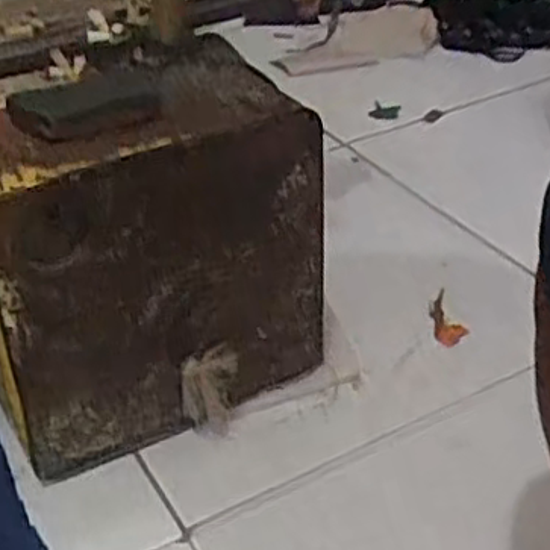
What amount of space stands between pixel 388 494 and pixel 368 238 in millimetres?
322

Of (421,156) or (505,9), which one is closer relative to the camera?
(421,156)

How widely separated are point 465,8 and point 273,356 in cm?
96.1

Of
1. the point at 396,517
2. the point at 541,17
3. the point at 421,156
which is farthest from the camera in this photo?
the point at 541,17

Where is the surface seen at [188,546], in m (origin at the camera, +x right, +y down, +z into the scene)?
(-0.057, 0.177, 0.626)

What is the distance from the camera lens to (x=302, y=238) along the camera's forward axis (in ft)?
2.209

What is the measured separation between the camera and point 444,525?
0.640m

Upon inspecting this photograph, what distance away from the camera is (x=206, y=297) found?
0.643 metres

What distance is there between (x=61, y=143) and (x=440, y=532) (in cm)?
35.6

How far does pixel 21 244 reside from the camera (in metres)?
0.564

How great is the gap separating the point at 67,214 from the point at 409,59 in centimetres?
87.2

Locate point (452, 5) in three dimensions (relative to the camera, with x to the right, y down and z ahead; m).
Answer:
(0.285, -0.434, 1.482)

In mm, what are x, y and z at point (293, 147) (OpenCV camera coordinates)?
(12, -86, 626)

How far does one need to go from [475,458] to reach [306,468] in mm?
121

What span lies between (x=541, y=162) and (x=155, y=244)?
0.680 metres

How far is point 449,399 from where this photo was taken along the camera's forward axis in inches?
29.12

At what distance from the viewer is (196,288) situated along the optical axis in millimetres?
635

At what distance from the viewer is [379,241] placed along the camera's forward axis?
924 mm

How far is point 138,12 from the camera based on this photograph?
2.343ft

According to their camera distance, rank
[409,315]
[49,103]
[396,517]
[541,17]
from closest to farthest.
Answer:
[49,103], [396,517], [409,315], [541,17]

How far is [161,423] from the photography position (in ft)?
2.246

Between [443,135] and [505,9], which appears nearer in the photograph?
[443,135]

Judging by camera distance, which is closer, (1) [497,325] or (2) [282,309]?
(2) [282,309]
